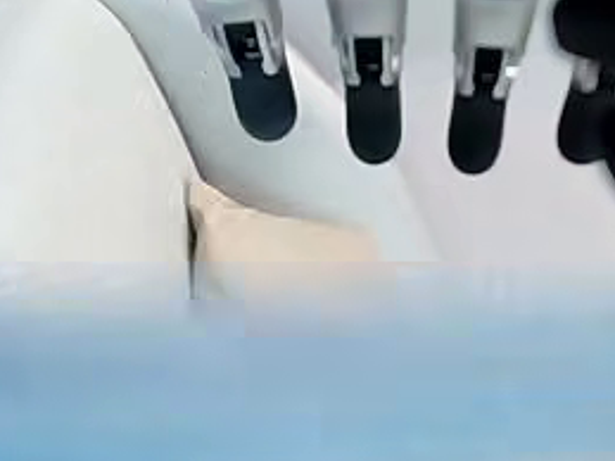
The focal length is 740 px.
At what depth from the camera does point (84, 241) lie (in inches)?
27.68

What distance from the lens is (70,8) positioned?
0.82 m

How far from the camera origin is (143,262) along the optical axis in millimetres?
775

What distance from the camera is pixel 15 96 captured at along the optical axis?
715 mm

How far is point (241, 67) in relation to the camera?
0.18 meters

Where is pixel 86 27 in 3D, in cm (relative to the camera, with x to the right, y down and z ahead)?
(-21.0, -20.1, 83.0)

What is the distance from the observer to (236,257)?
0.89 meters

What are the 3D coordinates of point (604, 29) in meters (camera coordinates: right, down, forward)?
(0.023, -0.016, 0.057)

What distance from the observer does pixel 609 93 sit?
0.534ft

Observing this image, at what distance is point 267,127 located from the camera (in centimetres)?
20.3

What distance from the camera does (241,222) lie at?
91.5 cm
